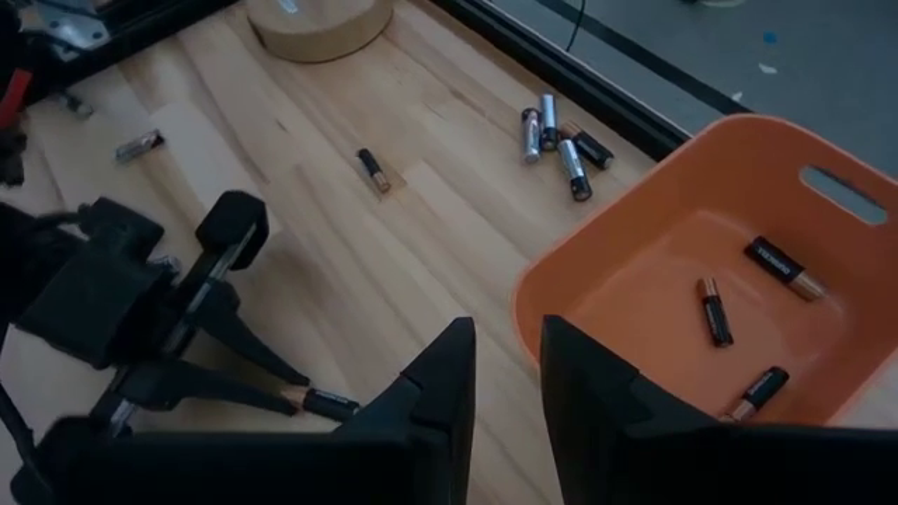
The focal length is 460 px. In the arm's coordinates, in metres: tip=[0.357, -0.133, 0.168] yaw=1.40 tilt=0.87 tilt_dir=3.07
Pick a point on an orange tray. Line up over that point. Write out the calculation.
Orange tray: pixel (724, 194)
Where the gripper would land: (505, 434)
Gap right in the image ≈ 0.152 m
Gap up in the image ≈ 0.145 m
Image right, in the arm's axes = (cos(yaw), sin(yaw)) = (cos(1.40), sin(1.40)) = (0.170, 0.985)
Image up, in the arm's axes = (-sin(yaw), cos(yaw)) = (-0.985, 0.170)
Move = gap right × image right + gap up × image up = 0.152 × (0.170, 0.985) + 0.145 × (-0.985, 0.170) = (-0.117, 0.174) m
New position = tip + move = (0.357, -0.133) + (-0.117, 0.174) = (0.240, 0.041) m
Length of the move = √((-0.117)² + 0.174²) = 0.210 m
Lined up before the move (within 0.02 m)? 0.210 ≥ 0.02, so no
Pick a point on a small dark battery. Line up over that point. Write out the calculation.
Small dark battery: pixel (712, 303)
Where the gripper would land: (505, 434)
Gap right in the image ≈ 0.130 m
Gap up in the image ≈ 0.073 m
Image right, in the arm's axes = (cos(yaw), sin(yaw)) = (cos(1.40), sin(1.40)) = (0.170, 0.985)
Image up, in the arm's axes = (-sin(yaw), cos(yaw)) = (-0.985, 0.170)
Move = gap right × image right + gap up × image up = 0.130 × (0.170, 0.985) + 0.073 × (-0.985, 0.170) = (-0.050, 0.140) m
New position = tip + move = (0.357, -0.133) + (-0.050, 0.140) = (0.307, 0.007) m
Length of the move = √((-0.050)² + 0.140²) = 0.149 m
Lined up before the move (within 0.02 m)? 0.149 ≥ 0.02, so no
